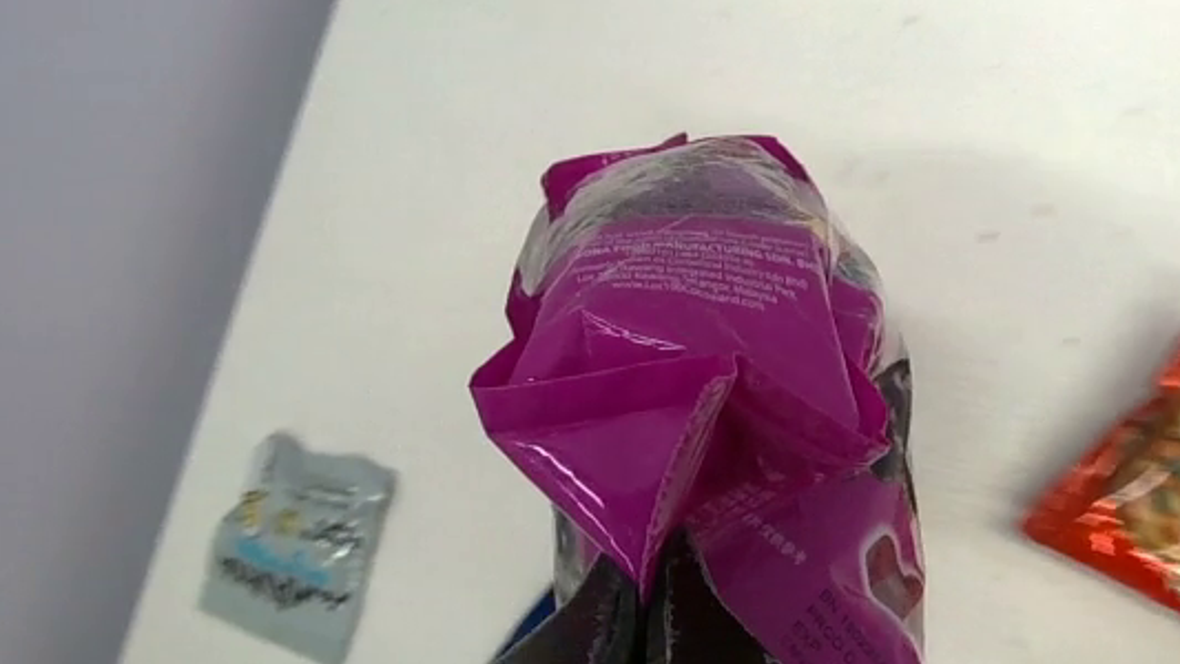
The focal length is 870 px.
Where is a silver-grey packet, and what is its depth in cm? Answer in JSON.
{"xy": [288, 561], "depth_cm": 43.9}
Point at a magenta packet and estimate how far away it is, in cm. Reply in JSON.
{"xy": [702, 375], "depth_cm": 12.3}
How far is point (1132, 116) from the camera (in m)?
0.38
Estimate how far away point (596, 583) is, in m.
0.11
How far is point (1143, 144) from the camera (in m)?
0.38
